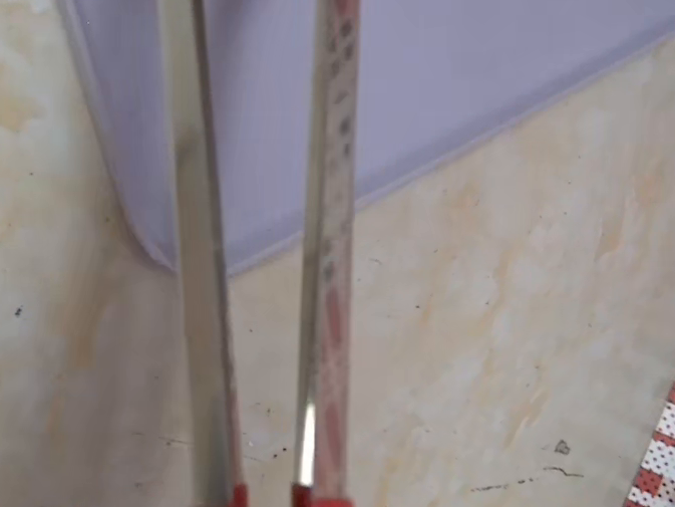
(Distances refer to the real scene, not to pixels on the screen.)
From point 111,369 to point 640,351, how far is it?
42.3cm

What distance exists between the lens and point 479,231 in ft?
1.158

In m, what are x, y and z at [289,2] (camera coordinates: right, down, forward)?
(-0.018, -0.080, 0.241)

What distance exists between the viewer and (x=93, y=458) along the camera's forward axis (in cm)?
23.2

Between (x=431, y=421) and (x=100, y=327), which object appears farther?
(x=431, y=421)

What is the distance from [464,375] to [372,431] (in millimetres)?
70

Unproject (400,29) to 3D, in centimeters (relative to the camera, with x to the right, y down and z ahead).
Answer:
(2.3, -8.1, 27.9)

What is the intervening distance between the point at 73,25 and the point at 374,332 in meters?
0.184

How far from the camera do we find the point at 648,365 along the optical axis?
536 millimetres

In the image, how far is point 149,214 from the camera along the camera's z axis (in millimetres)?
222

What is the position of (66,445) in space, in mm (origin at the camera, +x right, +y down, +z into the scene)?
(-95, 63, 223)

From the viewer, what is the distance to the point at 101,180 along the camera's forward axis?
211 mm

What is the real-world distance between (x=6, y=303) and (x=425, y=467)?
250 mm

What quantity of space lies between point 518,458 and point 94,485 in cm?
29.4

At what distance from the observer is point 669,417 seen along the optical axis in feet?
2.098

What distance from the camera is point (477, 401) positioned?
1.287 feet

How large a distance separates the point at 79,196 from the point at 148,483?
0.110m

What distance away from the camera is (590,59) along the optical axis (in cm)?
37.3

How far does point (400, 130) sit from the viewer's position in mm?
292
